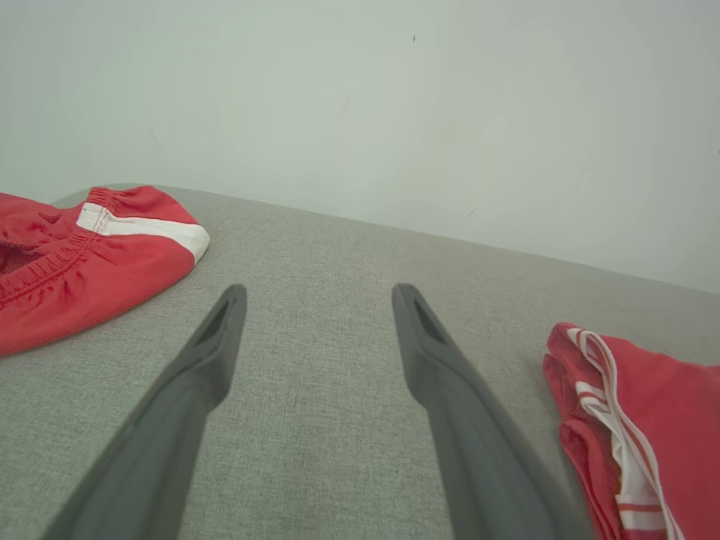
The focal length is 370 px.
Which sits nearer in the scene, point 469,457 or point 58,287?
point 469,457

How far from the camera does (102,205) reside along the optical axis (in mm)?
279

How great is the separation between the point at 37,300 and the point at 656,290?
69.5cm

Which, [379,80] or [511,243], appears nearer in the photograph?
[379,80]

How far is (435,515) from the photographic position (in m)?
0.19

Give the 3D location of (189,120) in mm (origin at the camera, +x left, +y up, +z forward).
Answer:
(290, 257, 594)

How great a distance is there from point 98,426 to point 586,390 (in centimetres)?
29.4

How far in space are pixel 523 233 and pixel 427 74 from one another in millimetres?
335

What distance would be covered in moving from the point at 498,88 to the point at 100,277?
24.13 inches

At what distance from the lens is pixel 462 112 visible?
2.011 feet

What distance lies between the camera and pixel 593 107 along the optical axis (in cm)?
61.9

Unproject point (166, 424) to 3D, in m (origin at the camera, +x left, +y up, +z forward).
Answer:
(0.036, -0.029, 0.062)

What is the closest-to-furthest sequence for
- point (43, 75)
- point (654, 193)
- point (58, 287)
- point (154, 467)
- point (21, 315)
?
point (154, 467) → point (21, 315) → point (58, 287) → point (43, 75) → point (654, 193)

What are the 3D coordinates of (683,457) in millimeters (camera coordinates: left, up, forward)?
(-191, -111, 221)

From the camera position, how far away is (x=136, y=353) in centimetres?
21.7

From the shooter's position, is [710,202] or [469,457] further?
[710,202]

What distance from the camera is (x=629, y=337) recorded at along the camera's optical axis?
0.37 meters

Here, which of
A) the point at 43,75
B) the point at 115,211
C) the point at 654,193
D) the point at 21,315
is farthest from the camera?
the point at 654,193

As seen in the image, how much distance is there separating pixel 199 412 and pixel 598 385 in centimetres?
25.7

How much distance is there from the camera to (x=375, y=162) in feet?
2.11

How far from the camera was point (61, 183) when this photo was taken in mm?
629

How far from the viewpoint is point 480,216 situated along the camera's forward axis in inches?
27.36

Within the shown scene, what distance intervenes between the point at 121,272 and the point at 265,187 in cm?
43.4
